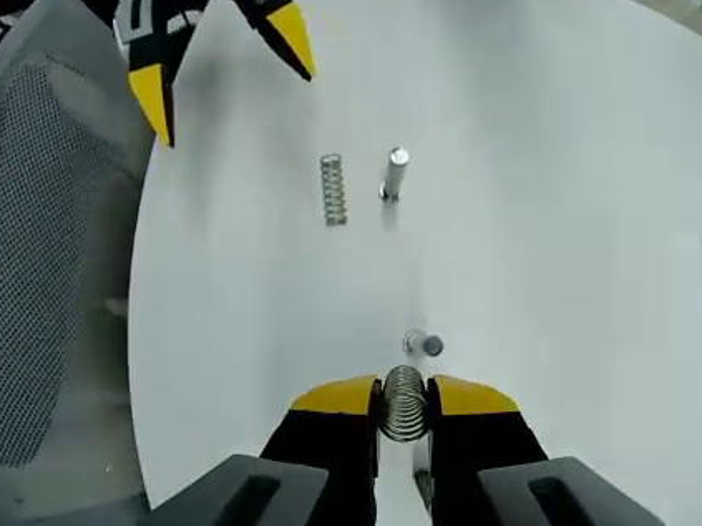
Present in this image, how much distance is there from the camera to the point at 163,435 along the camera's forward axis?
0.715 ft

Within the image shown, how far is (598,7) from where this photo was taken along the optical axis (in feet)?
1.061

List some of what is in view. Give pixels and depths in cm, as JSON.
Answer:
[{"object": "spring", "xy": [404, 404], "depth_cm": 11.0}]

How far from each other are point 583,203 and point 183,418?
36.7 centimetres

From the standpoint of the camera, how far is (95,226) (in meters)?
0.251

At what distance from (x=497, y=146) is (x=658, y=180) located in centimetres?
20.5

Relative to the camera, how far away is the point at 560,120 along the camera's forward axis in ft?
0.899

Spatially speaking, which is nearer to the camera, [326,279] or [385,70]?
[326,279]

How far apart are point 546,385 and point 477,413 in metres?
0.186

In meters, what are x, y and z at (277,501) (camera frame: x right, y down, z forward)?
(-0.015, 0.044, 0.053)

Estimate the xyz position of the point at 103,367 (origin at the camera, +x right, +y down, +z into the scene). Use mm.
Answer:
(-223, 98, 249)

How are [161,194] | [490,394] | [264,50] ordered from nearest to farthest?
1. [490,394]
2. [161,194]
3. [264,50]

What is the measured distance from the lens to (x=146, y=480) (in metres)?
0.209

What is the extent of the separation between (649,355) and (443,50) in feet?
1.160

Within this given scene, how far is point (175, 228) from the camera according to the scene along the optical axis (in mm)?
253

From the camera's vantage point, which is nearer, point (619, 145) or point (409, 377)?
point (409, 377)

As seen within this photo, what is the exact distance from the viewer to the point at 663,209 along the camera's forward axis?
0.835 ft

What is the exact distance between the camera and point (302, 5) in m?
0.306
